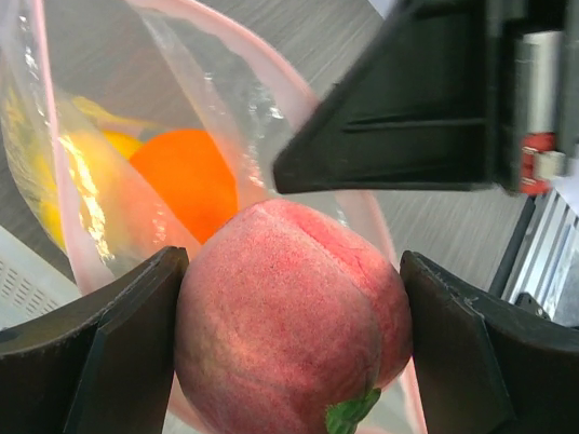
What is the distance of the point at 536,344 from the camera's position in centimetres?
6.4

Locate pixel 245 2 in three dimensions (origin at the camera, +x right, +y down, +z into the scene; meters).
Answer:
(-0.052, -0.254, 0.494)

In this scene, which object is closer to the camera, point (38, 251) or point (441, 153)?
point (441, 153)

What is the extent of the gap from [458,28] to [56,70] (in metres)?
0.378

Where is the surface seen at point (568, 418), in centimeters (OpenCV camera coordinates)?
(3.9, 2.8, 5.9)

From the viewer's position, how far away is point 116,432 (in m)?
0.090

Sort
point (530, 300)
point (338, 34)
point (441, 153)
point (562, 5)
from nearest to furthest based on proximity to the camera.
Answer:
1. point (562, 5)
2. point (441, 153)
3. point (338, 34)
4. point (530, 300)

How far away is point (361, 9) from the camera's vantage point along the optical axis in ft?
1.905

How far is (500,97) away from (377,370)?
0.293 ft

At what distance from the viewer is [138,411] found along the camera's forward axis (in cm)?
10.3

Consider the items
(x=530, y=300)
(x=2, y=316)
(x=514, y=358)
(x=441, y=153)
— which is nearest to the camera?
(x=514, y=358)

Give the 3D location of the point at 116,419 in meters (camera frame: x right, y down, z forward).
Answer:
(-0.036, 0.042, 0.090)

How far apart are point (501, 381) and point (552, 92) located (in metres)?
0.086

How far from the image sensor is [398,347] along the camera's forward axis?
117 millimetres

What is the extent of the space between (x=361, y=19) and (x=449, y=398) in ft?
1.888

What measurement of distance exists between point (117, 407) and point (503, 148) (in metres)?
0.127

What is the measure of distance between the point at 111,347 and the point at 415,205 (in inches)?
20.11

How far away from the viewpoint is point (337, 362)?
0.347 feet

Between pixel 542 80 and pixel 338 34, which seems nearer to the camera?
pixel 542 80

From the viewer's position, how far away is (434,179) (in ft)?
0.491

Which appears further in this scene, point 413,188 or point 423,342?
point 413,188

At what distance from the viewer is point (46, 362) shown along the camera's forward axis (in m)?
0.065

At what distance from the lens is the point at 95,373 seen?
80 mm
